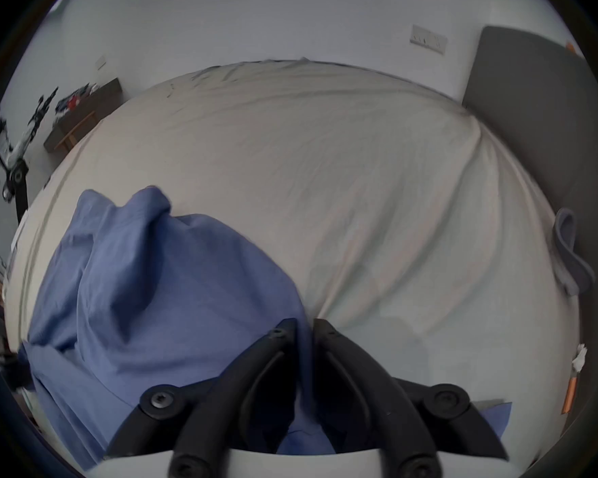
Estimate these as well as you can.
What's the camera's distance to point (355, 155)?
That's 216 millimetres.

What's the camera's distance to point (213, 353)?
That's 110 millimetres.

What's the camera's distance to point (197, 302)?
That's 129 millimetres.

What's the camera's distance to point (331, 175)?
That's 196 millimetres.

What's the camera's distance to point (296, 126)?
That's 256 millimetres.

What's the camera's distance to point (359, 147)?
That's 227 millimetres.

